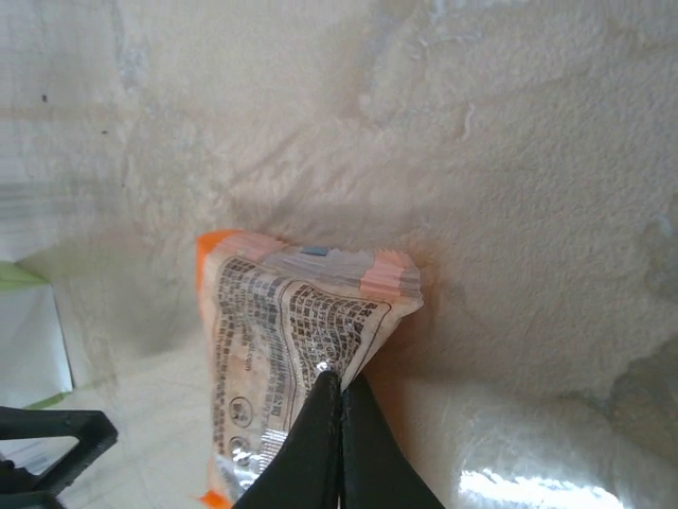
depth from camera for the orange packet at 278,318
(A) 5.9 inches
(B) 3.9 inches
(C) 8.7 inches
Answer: B
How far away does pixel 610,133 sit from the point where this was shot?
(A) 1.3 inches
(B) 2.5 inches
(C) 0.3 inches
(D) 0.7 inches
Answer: B
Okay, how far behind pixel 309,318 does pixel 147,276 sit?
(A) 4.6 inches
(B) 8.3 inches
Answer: A
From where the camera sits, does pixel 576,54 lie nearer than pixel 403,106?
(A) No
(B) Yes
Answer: B
